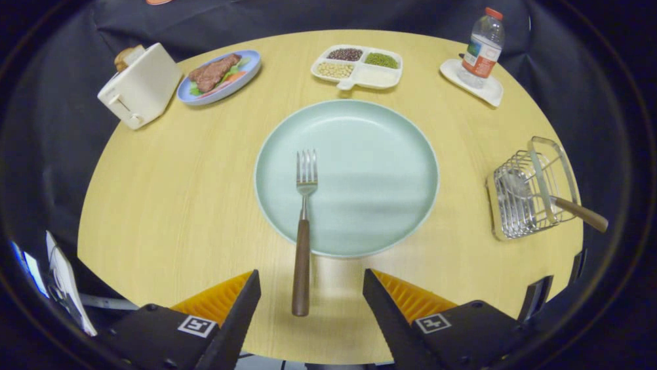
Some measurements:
Operator: For the spot at 486,246 and the spot at 284,82, whose distance to the camera is larger?
A) the spot at 284,82 B) the spot at 486,246
Robot: A
Operator: how far away is the fork @ 303,236 from the camera in this shot
A) 182 millimetres B) 91 millimetres C) 46 millimetres D) 362 millimetres
Robot: A
Operator: What's the distance between the plate @ 376,170 and the fork @ 303,236?
A) 261 millimetres B) 560 millimetres C) 122 millimetres D) 57 millimetres
Robot: C
Operator: Find the distance between the plate @ 376,170 and the camera.
A) 138 millimetres B) 243 millimetres
Robot: B
Operator: Roughly how far is the spot at 431,241 from the spot at 284,82 in the actual scene?
A) 596 millimetres B) 147 millimetres C) 235 millimetres D) 374 millimetres
Robot: D
